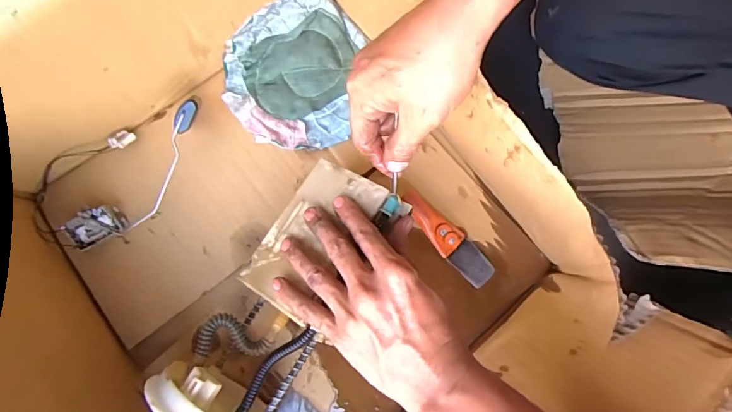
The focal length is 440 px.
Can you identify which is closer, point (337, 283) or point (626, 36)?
point (337, 283)

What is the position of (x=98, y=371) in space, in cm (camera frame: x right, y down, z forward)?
(-24.6, 15.2, 40.8)

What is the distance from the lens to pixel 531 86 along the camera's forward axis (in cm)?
52.0

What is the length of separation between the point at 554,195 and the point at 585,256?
0.199 ft

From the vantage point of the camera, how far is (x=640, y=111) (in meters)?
0.500

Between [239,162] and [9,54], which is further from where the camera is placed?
[239,162]

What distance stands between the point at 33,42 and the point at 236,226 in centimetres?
22.7

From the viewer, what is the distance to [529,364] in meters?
0.393

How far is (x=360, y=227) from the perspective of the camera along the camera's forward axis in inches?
13.67

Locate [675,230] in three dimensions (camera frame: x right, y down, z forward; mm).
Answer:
(266, 21, 381)

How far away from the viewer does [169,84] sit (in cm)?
47.1

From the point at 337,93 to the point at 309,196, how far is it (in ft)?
0.480

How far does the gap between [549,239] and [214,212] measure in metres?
0.343

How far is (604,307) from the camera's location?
366 mm

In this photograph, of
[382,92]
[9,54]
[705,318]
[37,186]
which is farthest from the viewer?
[37,186]

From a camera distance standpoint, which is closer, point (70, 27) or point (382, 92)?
point (382, 92)

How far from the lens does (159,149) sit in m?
0.489

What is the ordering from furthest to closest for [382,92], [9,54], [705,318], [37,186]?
[37,186] > [705,318] > [9,54] > [382,92]

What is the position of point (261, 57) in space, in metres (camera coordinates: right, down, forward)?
(-0.117, -0.166, 0.496)

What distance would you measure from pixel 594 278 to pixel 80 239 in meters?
0.491

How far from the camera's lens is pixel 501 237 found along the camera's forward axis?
469 mm

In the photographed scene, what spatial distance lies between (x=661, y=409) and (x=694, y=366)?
3.8 centimetres

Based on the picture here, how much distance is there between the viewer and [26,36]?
12.81 inches
